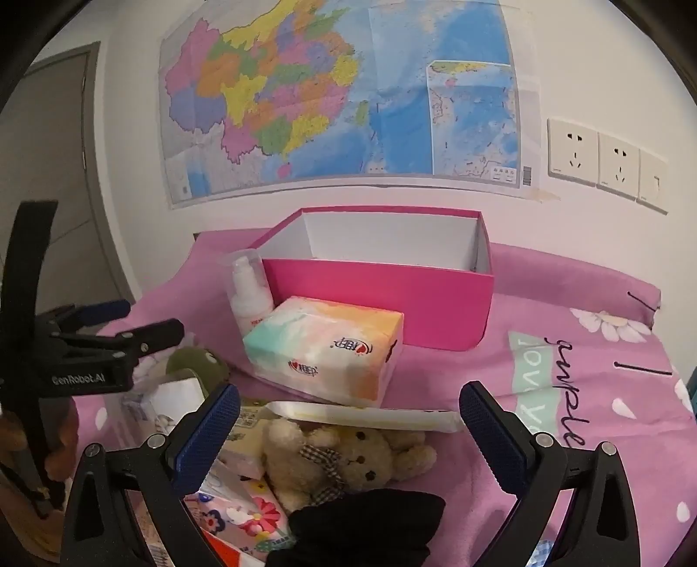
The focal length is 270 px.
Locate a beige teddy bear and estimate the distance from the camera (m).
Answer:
(344,458), 0.149 m

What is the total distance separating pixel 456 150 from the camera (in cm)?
31.7

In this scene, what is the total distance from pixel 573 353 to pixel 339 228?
1.229 feet

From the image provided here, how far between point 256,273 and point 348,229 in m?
0.207

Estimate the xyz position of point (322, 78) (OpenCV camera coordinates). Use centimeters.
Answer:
(-4.6, -37.7, 32.3)

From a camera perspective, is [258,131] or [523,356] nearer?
[523,356]

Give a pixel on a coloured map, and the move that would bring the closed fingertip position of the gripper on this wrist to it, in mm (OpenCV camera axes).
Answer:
(340, 96), offset (-18, -374, 204)

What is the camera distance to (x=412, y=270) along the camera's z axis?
22.3 cm

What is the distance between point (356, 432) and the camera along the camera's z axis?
160 mm

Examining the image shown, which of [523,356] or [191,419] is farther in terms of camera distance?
[523,356]

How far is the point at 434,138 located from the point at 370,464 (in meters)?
0.400

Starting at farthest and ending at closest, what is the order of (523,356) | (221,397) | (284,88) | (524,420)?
1. (284,88)
2. (523,356)
3. (524,420)
4. (221,397)

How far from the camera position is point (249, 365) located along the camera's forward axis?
0.270 meters

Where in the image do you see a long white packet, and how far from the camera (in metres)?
(366, 414), 0.136 metres

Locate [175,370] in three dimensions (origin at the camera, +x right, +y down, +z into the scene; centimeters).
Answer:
(-16.2, 5.9, 20.6)

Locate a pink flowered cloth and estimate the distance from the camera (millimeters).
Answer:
(566, 305), 317 millimeters

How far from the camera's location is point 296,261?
0.262m

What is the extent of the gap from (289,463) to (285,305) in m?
0.159

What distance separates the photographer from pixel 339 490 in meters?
0.140

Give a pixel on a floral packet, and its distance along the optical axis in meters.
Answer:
[244,519], 0.114 meters

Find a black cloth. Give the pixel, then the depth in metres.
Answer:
(370, 523), 0.109 metres

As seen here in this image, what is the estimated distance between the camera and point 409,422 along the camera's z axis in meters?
0.130

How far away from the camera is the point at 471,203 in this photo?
0.351 m
